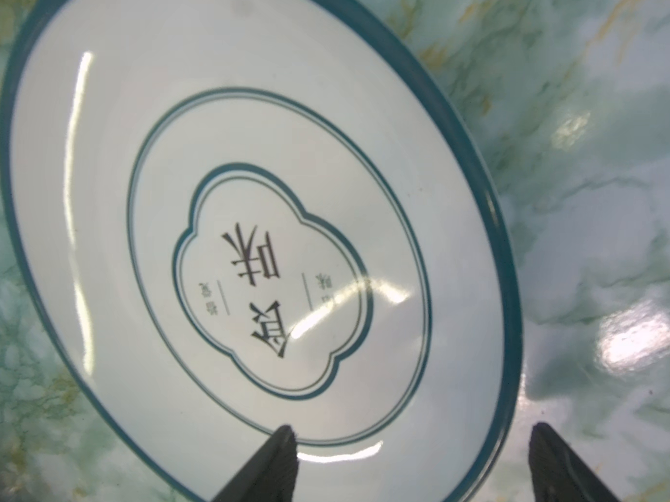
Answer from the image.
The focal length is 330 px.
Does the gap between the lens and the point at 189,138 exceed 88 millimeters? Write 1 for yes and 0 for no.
1
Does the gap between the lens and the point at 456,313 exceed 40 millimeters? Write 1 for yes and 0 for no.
1
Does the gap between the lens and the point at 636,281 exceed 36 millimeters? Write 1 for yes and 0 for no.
1
